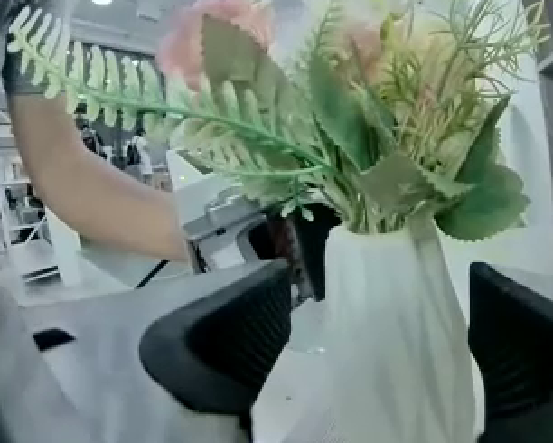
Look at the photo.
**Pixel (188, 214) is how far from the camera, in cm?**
21.5 centimetres

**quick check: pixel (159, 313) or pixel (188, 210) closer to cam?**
pixel (159, 313)

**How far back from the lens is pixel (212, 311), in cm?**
7.5 centimetres

